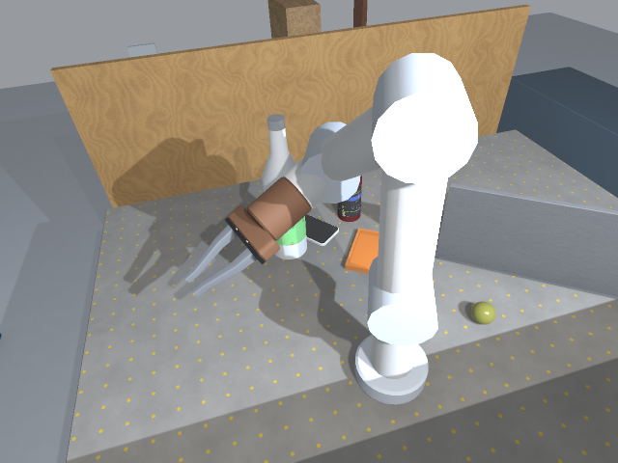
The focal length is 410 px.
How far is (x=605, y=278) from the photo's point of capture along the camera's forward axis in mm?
705

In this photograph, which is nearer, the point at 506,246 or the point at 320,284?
the point at 506,246

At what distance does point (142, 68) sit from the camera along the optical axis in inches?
36.77

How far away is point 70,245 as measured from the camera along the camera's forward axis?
233.5 cm

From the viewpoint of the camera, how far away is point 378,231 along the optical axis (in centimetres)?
89.4

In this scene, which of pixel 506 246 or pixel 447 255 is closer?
pixel 506 246

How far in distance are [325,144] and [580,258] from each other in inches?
19.11

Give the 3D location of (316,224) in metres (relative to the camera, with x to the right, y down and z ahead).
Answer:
(0.017, -0.017, 0.932)

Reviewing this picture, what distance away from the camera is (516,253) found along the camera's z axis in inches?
28.97

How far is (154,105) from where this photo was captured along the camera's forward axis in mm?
992

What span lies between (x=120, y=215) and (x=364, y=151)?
78.1 centimetres

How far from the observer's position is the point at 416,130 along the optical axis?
0.332 metres

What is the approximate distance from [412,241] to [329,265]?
0.423 metres

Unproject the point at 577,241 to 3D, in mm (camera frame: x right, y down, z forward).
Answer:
(433, 16, 657)

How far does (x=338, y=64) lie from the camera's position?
1.053 metres

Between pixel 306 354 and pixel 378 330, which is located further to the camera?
pixel 306 354

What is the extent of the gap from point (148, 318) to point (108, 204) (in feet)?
7.023
